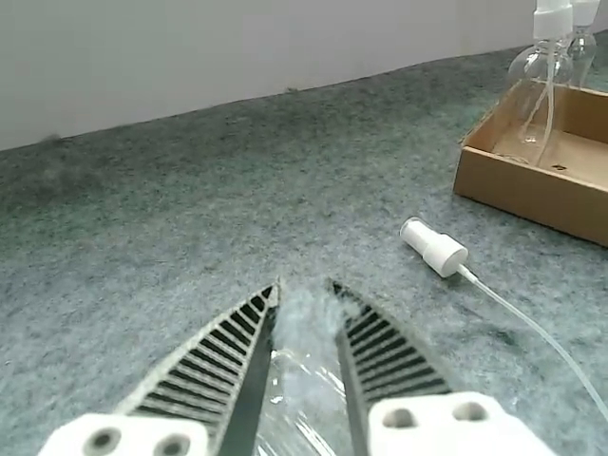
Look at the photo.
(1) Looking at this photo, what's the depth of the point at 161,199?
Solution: 34.0 cm
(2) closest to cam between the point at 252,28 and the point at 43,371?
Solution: the point at 43,371
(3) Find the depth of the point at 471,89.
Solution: 47.5 cm
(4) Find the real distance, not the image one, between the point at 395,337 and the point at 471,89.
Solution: 44.1 cm
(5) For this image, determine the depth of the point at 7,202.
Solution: 34.2 cm
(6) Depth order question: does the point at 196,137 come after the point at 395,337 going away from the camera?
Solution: yep
